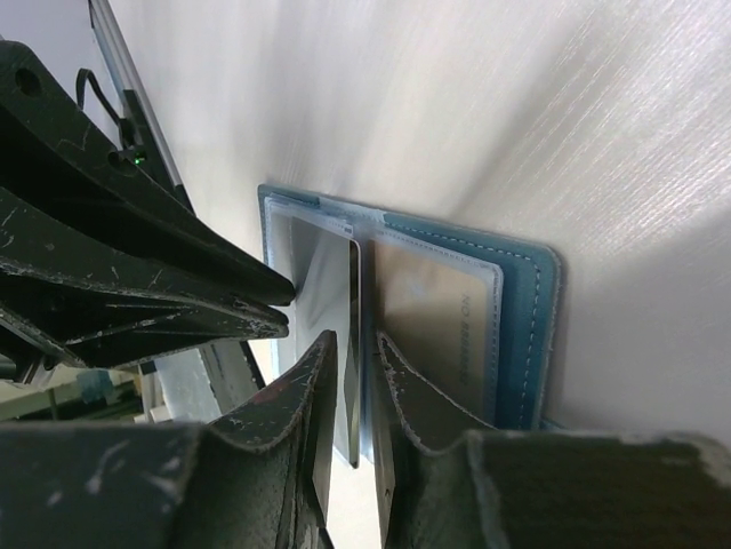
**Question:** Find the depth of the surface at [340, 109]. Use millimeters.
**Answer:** about 146 mm

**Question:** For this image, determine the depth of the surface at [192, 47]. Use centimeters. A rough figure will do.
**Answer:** about 26 cm

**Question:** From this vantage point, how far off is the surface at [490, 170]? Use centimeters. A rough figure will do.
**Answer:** about 10 cm

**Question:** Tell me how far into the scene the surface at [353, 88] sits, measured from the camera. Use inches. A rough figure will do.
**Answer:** about 5 in

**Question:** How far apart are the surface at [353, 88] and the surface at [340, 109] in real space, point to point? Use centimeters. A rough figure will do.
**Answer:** about 1 cm

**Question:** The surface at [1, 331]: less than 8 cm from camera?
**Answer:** nope

